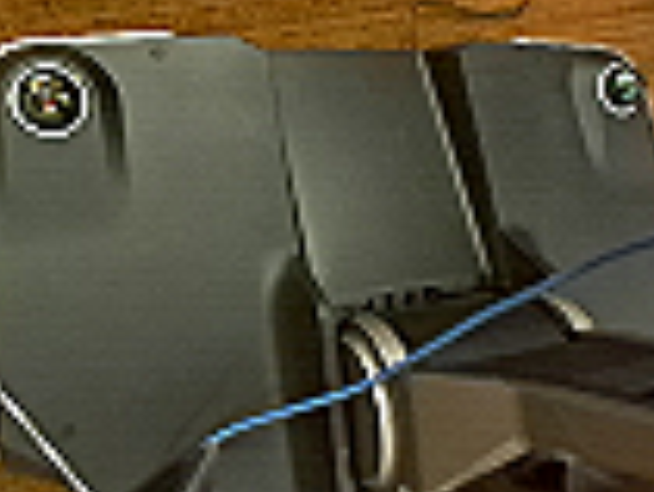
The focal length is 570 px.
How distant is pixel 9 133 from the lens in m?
0.383

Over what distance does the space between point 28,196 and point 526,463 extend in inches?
13.87

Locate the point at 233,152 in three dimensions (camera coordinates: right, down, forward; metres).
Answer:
(-0.074, -0.073, 0.438)

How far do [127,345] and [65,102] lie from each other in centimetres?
18.0

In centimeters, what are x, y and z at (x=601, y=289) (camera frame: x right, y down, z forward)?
(26.5, 4.2, 56.4)

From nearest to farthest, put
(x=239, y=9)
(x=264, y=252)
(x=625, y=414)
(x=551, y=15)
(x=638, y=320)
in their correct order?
1. (x=625, y=414)
2. (x=264, y=252)
3. (x=638, y=320)
4. (x=239, y=9)
5. (x=551, y=15)

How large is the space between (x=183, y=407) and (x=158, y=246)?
0.382 ft

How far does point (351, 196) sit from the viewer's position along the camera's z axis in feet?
1.636

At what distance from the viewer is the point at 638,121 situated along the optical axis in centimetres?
60.5

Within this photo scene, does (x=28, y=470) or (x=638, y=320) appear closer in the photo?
(x=28, y=470)

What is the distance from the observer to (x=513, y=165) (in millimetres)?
539

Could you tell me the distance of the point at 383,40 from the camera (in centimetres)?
59.6

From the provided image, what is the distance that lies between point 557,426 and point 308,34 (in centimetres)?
44.1

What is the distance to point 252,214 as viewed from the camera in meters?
0.433

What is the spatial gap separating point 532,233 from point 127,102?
1.223 ft

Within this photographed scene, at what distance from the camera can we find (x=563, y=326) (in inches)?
15.96

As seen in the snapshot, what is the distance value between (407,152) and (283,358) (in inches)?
9.16

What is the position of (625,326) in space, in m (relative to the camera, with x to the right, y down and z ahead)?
(0.291, 0.079, 0.570)

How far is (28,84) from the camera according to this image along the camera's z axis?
15.23 inches

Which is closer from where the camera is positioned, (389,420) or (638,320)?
(389,420)

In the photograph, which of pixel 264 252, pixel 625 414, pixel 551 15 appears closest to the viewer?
pixel 625 414

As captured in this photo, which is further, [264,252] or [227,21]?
[227,21]

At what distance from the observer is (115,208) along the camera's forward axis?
40.2 cm
